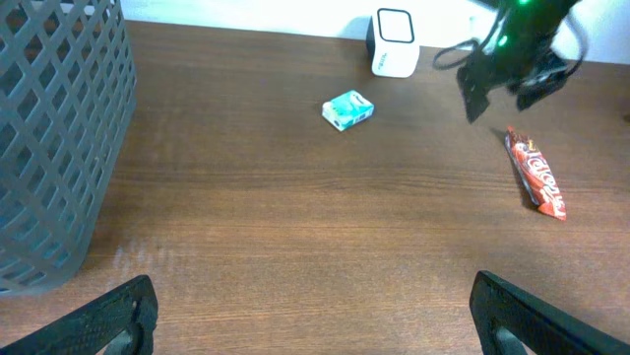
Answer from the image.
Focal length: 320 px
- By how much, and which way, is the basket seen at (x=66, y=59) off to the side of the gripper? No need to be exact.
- left by 218 mm
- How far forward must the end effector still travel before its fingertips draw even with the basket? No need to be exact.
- ~222 mm
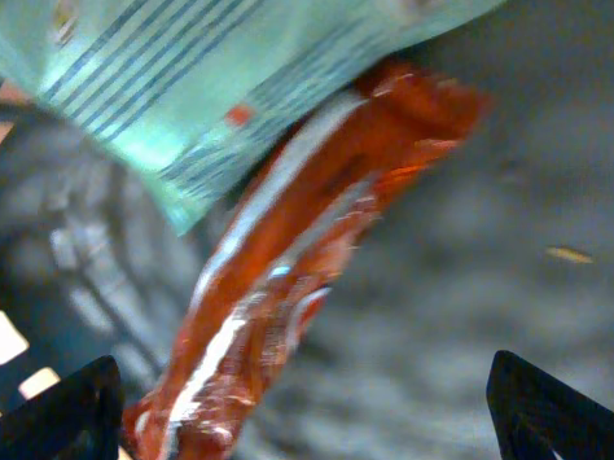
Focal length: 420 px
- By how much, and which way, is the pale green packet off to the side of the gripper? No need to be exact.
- left by 30 mm
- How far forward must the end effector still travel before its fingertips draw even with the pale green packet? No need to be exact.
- ~42 mm
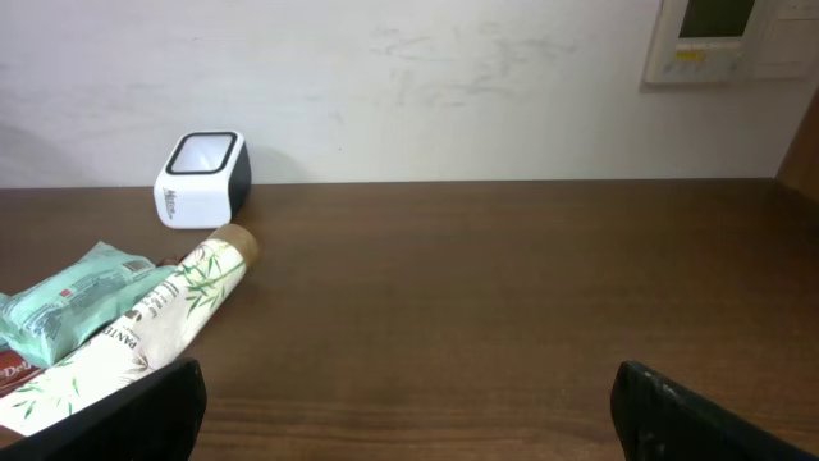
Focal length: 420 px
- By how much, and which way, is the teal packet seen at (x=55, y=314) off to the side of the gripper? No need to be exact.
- left by 245 mm
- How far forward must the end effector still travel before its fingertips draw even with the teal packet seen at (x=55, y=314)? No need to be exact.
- ~162 mm
